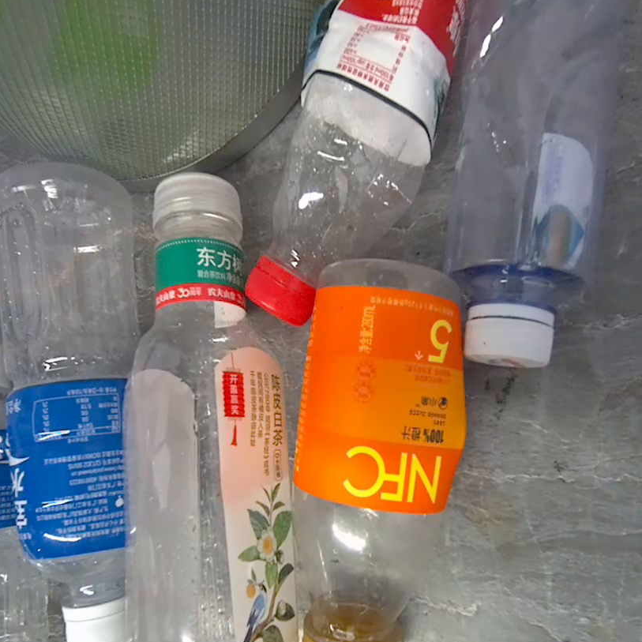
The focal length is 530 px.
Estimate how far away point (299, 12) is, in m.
0.24
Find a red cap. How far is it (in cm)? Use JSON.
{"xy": [274, 287], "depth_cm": 23.0}
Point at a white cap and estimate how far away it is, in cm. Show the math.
Location: (511, 333)
Edge pixels: (465, 329), (552, 339)
Apparent size = sqrt((552 - 465)^2 + (339 - 329)^2) = 88 px
Real size: about 3.1 cm
Depth = focal length * real size / apparent size = 530 * 3.1 / 88 = 18.7 cm
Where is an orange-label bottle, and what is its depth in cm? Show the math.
Location: (384, 389)
Edge pixels: (303, 391), (464, 408)
Apparent size = sqrt((464 - 303)^2 + (408 - 391)^2) = 162 px
Real size: about 6.2 cm
Depth = focal length * real size / apparent size = 530 * 6.2 / 162 = 20.3 cm
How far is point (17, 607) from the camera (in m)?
0.27
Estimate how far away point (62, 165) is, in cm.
25.1
